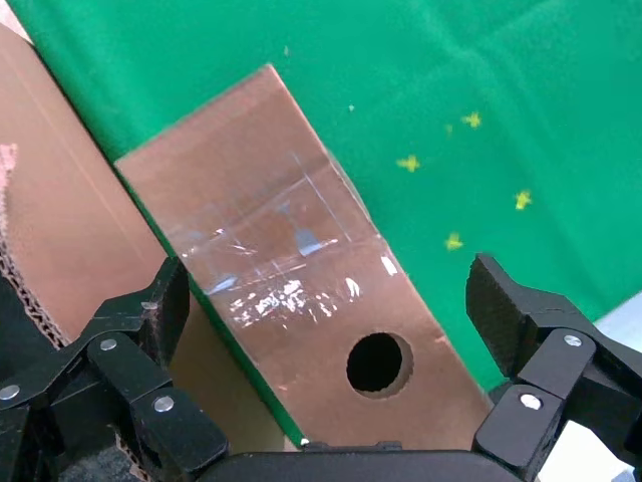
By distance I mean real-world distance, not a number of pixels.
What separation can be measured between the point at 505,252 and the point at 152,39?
0.354 meters

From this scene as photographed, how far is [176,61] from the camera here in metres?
0.345

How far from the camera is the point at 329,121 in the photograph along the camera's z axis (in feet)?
1.211

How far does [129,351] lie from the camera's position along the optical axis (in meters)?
0.101

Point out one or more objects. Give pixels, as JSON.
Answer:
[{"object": "carton wall", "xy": [44, 170]}, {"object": "cardboard box", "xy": [274, 231]}]

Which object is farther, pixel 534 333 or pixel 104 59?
pixel 104 59

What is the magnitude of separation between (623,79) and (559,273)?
0.592ft

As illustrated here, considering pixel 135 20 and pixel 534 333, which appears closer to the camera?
pixel 534 333

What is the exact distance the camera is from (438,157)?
1.270 ft

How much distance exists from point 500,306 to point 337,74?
282 mm

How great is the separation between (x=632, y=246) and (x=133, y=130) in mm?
463

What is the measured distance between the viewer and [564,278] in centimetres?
42.1

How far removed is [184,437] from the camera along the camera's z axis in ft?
0.254

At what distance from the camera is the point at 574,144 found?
1.320ft

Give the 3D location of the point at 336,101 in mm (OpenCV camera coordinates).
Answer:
(12, -116, 368)

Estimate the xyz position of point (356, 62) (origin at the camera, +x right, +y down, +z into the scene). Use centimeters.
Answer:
(2.9, -14.8, 36.6)

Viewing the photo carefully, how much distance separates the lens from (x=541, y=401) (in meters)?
0.086

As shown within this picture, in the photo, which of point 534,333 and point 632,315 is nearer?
point 534,333
